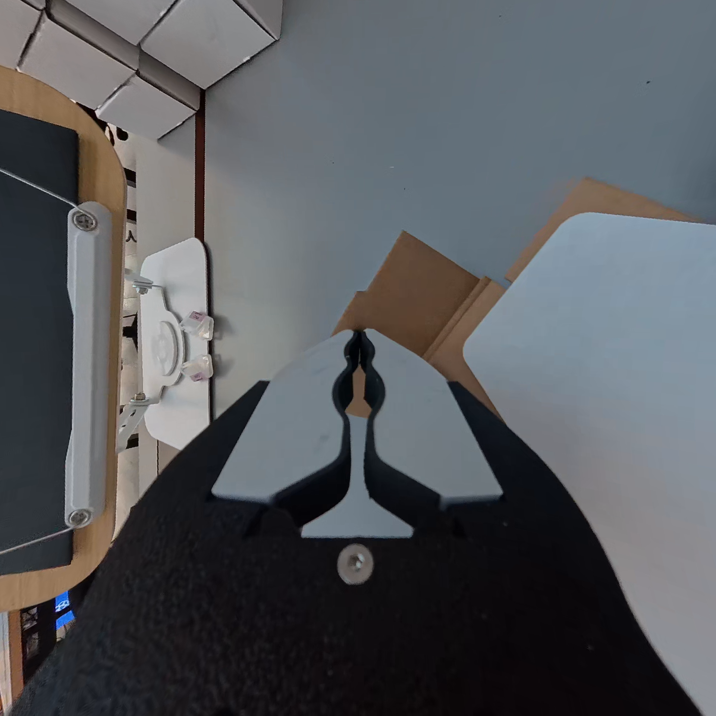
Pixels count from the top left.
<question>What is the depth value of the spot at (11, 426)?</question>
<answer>roughly 18.8 cm</answer>
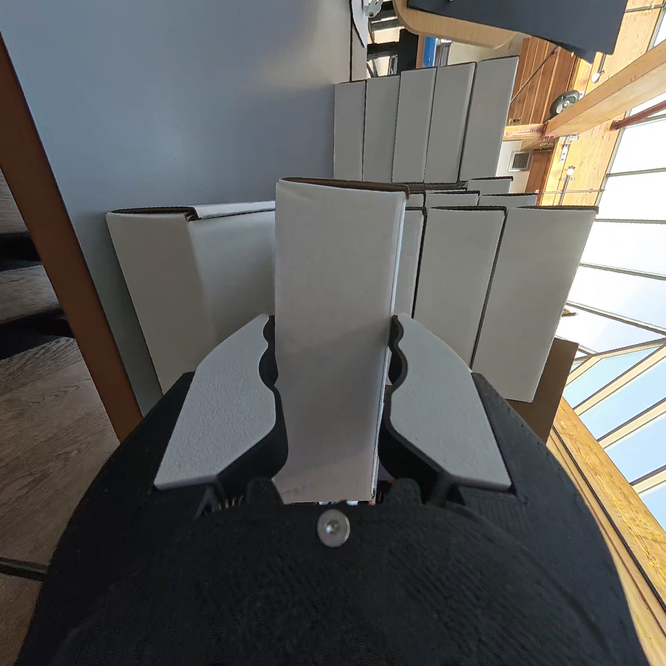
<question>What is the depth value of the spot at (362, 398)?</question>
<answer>roughly 13.6 cm</answer>
